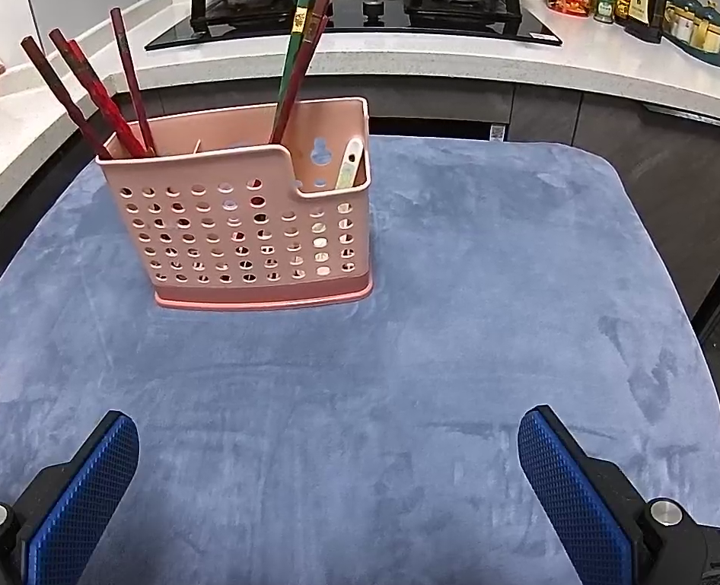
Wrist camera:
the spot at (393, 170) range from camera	50.4 cm
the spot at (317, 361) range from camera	34.3 cm
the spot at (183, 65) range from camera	66.5 cm
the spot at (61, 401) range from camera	31.5 cm
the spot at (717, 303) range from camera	97.9 cm
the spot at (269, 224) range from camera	31.7 cm
